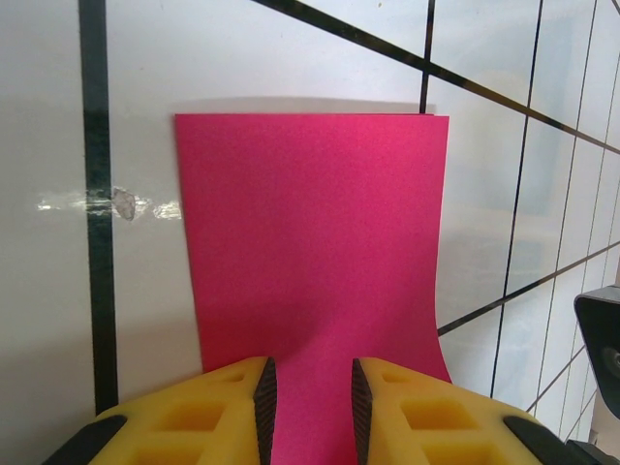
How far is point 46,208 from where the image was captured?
0.060 m

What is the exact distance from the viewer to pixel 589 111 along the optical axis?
277 millimetres

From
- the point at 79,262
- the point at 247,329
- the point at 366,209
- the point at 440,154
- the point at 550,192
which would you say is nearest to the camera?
the point at 79,262

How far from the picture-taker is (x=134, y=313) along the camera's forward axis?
2.83 inches

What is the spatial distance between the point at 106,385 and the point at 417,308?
0.105 metres

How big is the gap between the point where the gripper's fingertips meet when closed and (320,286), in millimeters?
23

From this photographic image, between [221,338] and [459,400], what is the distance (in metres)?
0.050

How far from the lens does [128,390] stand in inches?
2.88

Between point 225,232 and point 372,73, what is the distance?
6.3 cm

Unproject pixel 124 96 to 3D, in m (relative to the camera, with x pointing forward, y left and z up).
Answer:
(0.065, 0.032, 0.024)

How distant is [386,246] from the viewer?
12.3 centimetres

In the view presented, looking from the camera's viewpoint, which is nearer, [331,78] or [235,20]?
[235,20]

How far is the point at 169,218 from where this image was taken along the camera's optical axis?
74mm

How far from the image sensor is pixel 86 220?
0.210ft

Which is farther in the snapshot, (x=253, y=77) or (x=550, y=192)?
(x=550, y=192)

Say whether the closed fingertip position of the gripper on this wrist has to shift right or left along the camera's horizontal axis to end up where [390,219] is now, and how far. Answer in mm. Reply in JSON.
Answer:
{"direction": "right", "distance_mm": 25}

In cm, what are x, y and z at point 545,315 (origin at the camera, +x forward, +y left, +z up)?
(27.4, -17.2, -5.8)

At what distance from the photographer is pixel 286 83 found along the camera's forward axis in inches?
3.48

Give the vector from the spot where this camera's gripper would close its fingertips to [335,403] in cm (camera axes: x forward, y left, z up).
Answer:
(2.2, -0.7, -1.7)

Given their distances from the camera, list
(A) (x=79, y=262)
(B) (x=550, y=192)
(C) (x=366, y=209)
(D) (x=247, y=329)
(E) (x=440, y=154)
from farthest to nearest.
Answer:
(B) (x=550, y=192) → (E) (x=440, y=154) → (C) (x=366, y=209) → (D) (x=247, y=329) → (A) (x=79, y=262)

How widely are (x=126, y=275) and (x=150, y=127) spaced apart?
0.027 meters

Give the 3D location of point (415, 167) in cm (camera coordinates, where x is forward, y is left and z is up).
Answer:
(12.8, -3.6, 2.3)

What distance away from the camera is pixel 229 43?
7.7 cm

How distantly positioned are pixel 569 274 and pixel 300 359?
0.294 m

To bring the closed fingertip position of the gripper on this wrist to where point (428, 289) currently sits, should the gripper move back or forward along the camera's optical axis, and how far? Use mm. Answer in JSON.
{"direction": "forward", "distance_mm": 51}

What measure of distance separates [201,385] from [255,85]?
0.063 m

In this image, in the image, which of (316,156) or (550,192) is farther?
(550,192)
